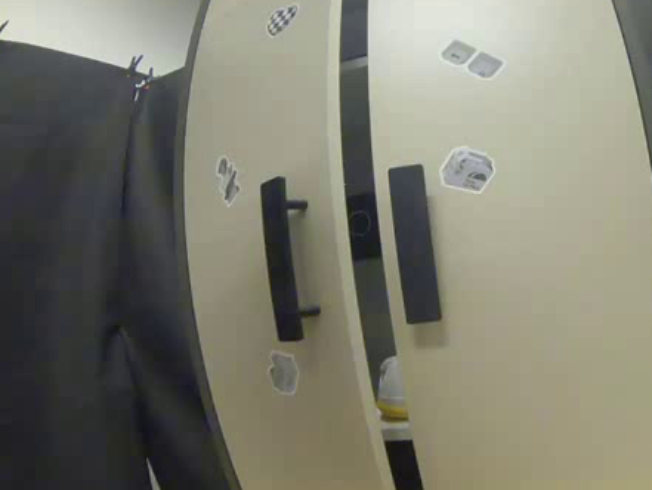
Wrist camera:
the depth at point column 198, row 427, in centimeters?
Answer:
Point column 198, row 427 sits about 103.1 centimeters away.
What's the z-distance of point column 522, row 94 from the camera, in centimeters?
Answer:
About 36.0 centimeters from the camera.
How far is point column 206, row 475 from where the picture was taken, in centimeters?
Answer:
The depth is 101.2 centimeters.
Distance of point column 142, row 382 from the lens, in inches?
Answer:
It's roughly 41.7 inches from the lens.
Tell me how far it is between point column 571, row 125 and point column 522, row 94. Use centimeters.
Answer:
approx 5.2 centimeters
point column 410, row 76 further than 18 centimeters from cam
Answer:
yep
